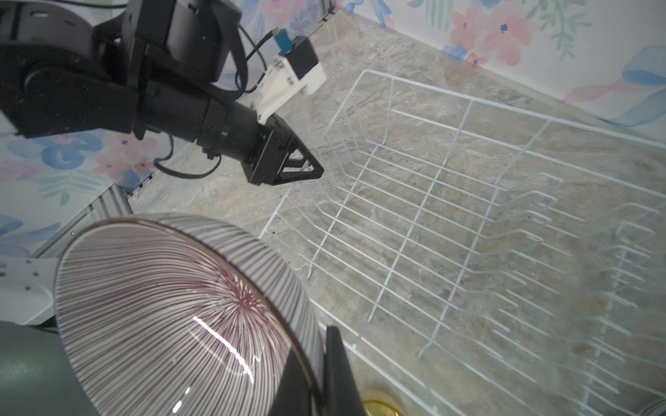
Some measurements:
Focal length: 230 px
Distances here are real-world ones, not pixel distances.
Question: Could you work out the distance between the spot at pixel (425, 62) and the spot at pixel (144, 51)?
Answer: 50.6cm

Question: What's the distance from my viewpoint to the spot at pixel (501, 216)?
Answer: 35.0cm

Question: How far is it from the spot at pixel (586, 48) over to the spot at pixel (501, 216)?
Answer: 26.3cm

Question: Please tell me the depth of the spot at pixel (586, 48) as seen from the camera.
Answer: 34.6cm

Question: Depth check: which is nearer the camera, the spot at pixel (313, 144) or the spot at pixel (68, 313)?
Answer: the spot at pixel (68, 313)

Question: Give an estimate of the distance between the spot at pixel (313, 144) and the spot at pixel (68, 313).
Answer: 42.7cm

